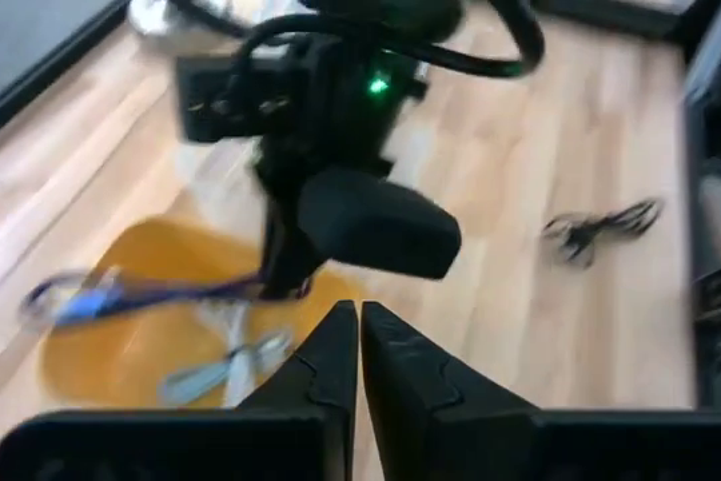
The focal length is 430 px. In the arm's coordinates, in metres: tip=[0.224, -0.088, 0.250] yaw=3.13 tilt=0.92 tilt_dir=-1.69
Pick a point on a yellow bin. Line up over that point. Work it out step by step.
Yellow bin: at (110, 358)
Where the gripper would land: (286, 452)
Gap right in the image ~ -0.146 m
Gap up in the image ~ 0.066 m
Image right, in the arm's axes = (cos(yaw), sin(yaw)) = (cos(3.13), sin(3.13)) = (-1.000, 0.012)
Image up, in the arm's axes = (-sin(yaw), cos(yaw)) = (-0.012, -1.000)
Move = gap right * image right + gap up * image up = -0.146 * (-1.000, 0.012) + 0.066 * (-0.012, -1.000) = (0.145, -0.068) m
Goal = tip + move = (0.224, -0.088) + (0.145, -0.068) = (0.369, -0.156) m
Distance to move = sqrt(0.145**2 + (-0.068)**2) = 0.160 m
Lined up before moving (within 0.02 m)? 0.160 >= 0.02, so no
